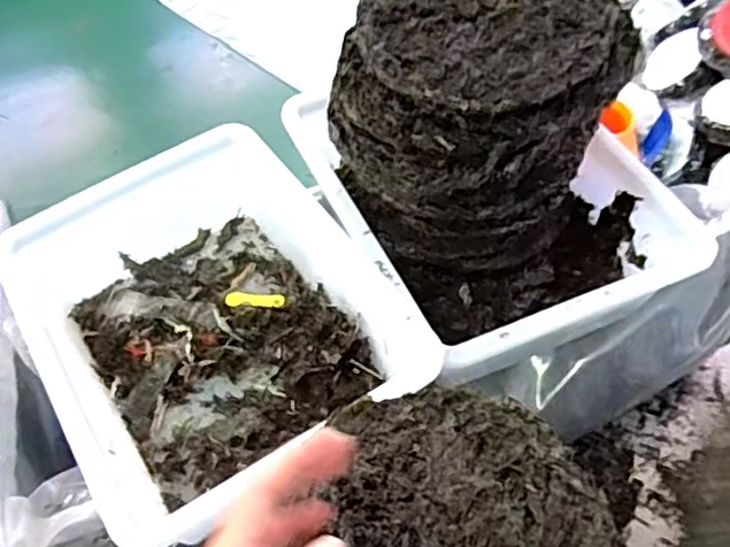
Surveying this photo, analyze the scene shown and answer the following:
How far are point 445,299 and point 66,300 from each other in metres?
0.38

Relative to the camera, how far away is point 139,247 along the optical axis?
2.358 feet

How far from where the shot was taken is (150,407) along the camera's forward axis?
0.62m

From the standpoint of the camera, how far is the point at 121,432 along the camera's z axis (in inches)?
23.75

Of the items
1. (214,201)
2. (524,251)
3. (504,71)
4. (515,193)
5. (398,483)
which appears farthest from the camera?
(214,201)

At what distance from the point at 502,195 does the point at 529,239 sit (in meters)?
0.10

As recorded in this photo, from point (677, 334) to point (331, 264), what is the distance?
0.37 m

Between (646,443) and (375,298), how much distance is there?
39.5 centimetres

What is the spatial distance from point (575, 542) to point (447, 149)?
297mm

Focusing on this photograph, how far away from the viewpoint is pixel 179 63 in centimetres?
228.5

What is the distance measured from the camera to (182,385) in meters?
0.63

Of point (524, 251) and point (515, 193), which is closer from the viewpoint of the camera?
point (515, 193)

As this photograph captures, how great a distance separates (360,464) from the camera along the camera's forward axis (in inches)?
16.61

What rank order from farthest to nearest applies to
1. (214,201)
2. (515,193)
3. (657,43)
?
1. (657,43)
2. (214,201)
3. (515,193)

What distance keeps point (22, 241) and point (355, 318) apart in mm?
329

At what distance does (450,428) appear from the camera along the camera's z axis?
436 mm

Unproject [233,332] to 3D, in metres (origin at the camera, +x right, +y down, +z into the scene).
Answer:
(-0.128, 0.058, 0.664)

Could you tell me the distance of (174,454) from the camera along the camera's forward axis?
1.947 feet

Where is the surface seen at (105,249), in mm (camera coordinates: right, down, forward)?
(-269, -24, 699)

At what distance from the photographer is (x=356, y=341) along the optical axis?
2.072ft

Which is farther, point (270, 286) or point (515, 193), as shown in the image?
point (270, 286)

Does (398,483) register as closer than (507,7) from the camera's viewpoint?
Yes

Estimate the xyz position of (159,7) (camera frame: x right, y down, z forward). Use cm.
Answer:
(-76.4, -98.4, 255.9)
